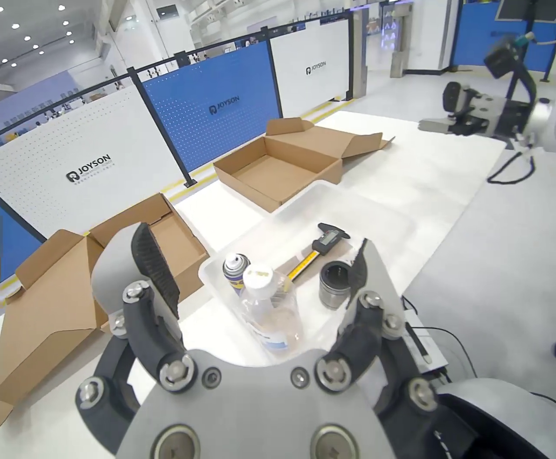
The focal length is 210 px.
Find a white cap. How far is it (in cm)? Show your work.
Pixel: (259, 282)
Edges: (254, 264), (264, 299)
Apparent size = sqrt((264 - 254)**2 + (299 - 264)**2) = 36 px
Real size ~ 3.4 cm
Depth = focal length * real size / apparent size = 210 * 3.4 / 36 = 19.8 cm
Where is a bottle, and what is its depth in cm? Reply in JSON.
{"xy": [269, 303], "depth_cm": 20.1}
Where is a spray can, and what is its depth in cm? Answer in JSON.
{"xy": [236, 263], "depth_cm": 30.5}
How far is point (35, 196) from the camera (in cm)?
169.4
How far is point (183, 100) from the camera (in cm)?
205.1
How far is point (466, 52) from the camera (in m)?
3.055
